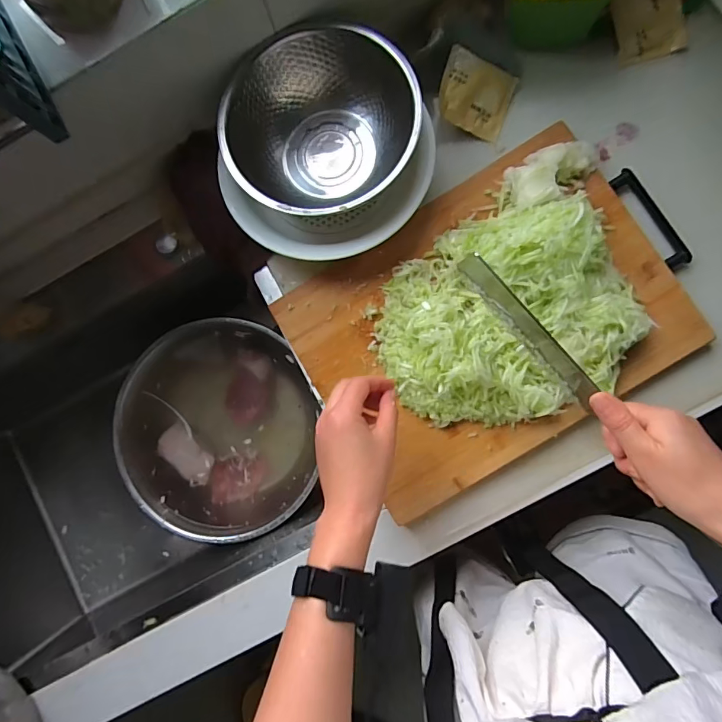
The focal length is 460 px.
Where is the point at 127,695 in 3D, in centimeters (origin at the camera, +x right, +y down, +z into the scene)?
(-27.7, 39.6, 54.0)

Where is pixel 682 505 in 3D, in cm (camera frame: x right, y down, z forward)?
(22.5, 10.1, 32.0)

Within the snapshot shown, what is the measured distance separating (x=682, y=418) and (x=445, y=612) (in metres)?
0.274

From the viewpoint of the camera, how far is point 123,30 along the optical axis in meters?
0.415

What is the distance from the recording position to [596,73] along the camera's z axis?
0.541 meters

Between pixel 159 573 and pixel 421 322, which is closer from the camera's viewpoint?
pixel 421 322

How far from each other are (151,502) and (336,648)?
43.8 cm

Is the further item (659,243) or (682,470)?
(659,243)

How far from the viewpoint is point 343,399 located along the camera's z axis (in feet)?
1.278

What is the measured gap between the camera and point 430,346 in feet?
1.569

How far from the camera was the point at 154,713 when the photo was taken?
0.824 m

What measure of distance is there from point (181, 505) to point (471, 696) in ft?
1.515

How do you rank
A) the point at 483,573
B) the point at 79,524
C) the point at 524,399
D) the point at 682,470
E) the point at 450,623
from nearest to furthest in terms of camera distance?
the point at 682,470
the point at 450,623
the point at 524,399
the point at 483,573
the point at 79,524

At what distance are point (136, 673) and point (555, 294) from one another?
0.648m

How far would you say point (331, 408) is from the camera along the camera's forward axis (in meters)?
0.389

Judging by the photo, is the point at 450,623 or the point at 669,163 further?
the point at 669,163

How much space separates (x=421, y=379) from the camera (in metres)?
0.487

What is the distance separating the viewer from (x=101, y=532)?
783 mm

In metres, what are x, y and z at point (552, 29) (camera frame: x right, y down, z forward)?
(0.224, -0.387, 0.532)

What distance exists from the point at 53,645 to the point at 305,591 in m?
0.628

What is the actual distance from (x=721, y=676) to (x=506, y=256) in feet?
1.202

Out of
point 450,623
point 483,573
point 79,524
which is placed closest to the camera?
point 450,623

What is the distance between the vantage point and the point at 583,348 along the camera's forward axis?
474mm
